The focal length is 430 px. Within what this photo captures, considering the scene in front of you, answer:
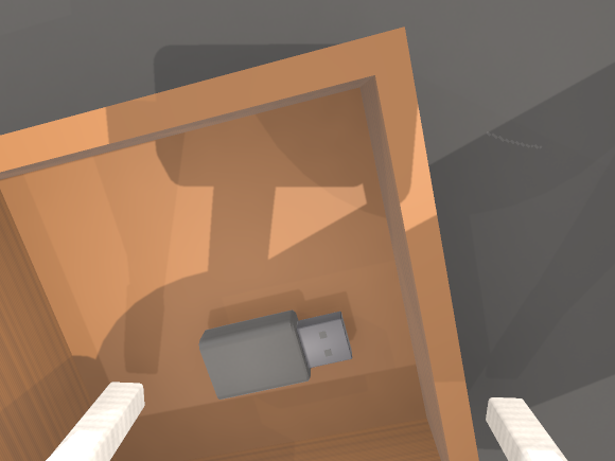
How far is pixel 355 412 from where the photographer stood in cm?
12.2

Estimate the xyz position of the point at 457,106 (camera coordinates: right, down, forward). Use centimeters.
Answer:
(3.6, -3.0, 10.2)

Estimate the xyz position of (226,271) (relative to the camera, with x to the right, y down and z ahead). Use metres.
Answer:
(-0.021, 0.011, 0.113)

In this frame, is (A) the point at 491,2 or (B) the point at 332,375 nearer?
(A) the point at 491,2

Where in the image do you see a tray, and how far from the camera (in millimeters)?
(213, 258), 112 millimeters

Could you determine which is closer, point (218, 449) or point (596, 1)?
point (596, 1)

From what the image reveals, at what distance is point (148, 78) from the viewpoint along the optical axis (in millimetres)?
104

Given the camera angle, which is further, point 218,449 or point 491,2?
point 218,449

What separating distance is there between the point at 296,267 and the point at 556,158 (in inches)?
2.75

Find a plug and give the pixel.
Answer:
[271,351]

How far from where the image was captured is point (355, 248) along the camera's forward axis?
0.110 m

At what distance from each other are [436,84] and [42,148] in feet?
0.274

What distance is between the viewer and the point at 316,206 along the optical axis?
0.351 feet

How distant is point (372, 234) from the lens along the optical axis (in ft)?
0.356

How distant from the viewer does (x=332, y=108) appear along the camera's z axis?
0.101m

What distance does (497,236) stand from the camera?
4.34 inches

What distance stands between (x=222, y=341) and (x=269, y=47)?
0.073m

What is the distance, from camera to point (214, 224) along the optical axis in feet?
0.359

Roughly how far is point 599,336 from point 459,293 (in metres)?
0.041
